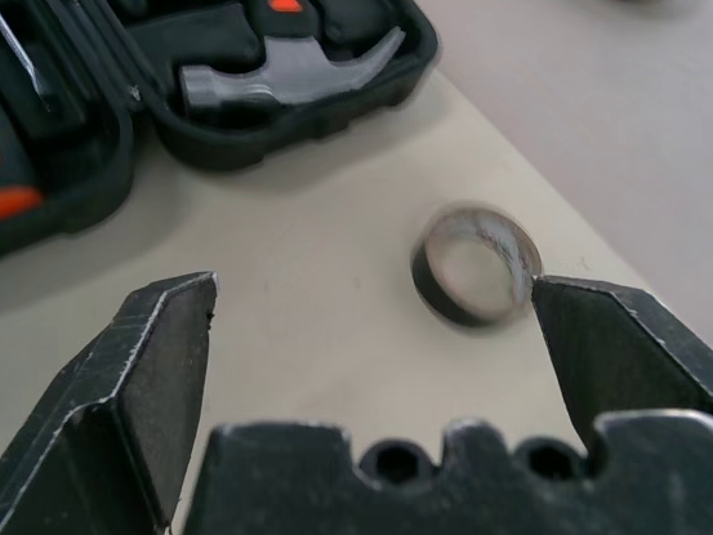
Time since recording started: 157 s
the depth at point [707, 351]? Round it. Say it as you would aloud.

seven centimetres

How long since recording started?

157 s

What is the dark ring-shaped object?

A roll of tape

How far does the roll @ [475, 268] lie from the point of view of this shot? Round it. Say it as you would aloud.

twenty-two centimetres

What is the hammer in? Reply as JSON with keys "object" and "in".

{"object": "hammer", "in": "black tool case"}

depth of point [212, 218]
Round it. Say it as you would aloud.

twenty centimetres

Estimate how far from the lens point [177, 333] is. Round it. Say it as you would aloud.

eight centimetres

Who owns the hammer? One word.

Unknown

